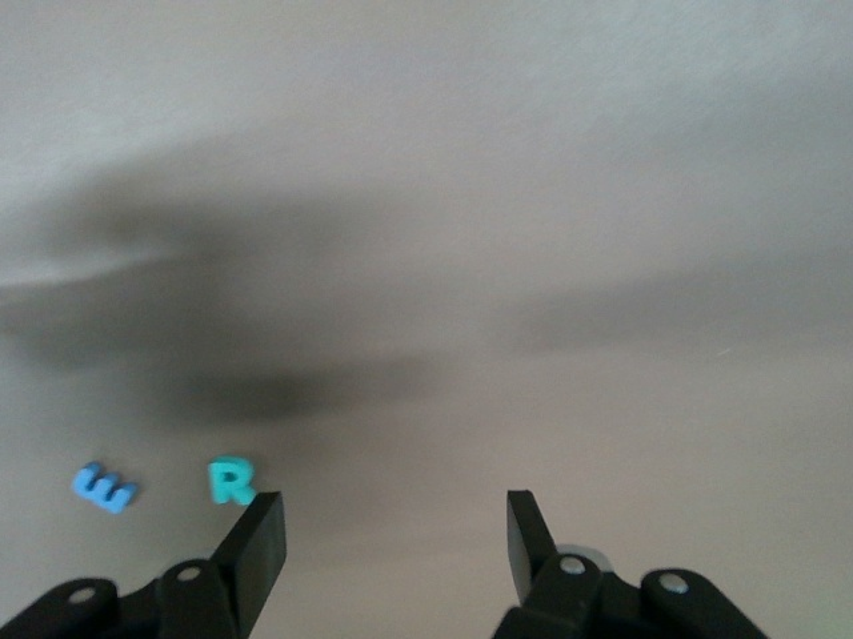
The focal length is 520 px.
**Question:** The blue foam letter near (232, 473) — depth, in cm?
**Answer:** The estimated depth of the blue foam letter near (232, 473) from the camera is 35.1 cm.

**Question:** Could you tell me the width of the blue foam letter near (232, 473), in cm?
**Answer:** The breadth of the blue foam letter near (232, 473) is about 2.6 cm.

